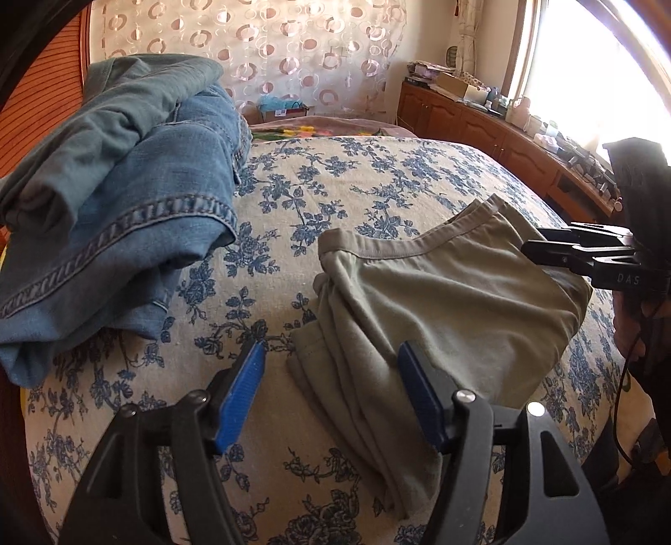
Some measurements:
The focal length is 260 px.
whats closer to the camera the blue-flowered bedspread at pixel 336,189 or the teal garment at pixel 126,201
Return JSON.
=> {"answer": "teal garment"}
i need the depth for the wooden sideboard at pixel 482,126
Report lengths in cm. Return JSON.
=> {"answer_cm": 119}
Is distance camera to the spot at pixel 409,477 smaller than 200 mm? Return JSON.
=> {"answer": true}
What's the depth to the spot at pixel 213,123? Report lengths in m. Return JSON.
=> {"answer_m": 0.13}
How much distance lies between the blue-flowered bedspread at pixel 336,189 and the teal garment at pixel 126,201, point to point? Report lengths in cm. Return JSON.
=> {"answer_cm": 20}
